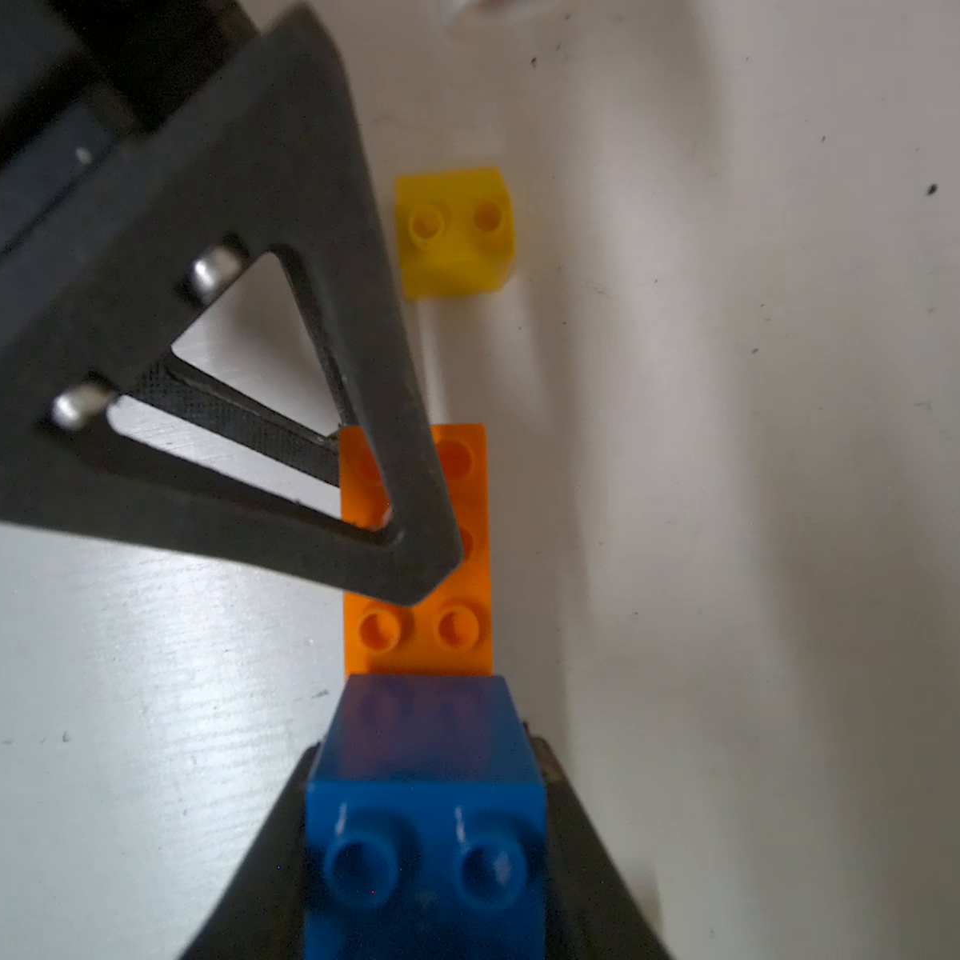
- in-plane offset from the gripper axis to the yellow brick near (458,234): 1.3 cm to the right and 7.7 cm up
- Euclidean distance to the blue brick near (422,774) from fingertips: 2.4 cm
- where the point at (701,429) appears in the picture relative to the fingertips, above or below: above
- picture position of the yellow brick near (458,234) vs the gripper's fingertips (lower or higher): higher
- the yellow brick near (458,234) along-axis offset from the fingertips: 9.7 cm
